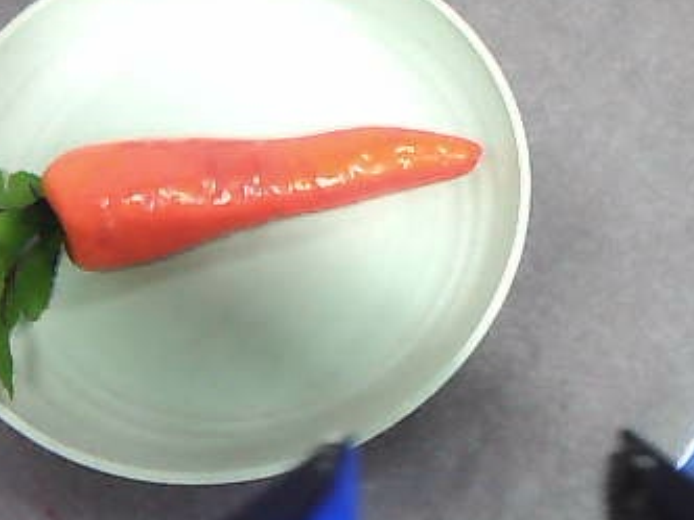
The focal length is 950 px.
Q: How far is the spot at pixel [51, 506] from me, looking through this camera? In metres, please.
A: 0.316 metres
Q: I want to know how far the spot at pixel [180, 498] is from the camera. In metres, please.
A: 0.313 metres
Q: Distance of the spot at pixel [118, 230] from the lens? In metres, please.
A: 0.308 metres
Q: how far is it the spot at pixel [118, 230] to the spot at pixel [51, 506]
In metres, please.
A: 0.090 metres
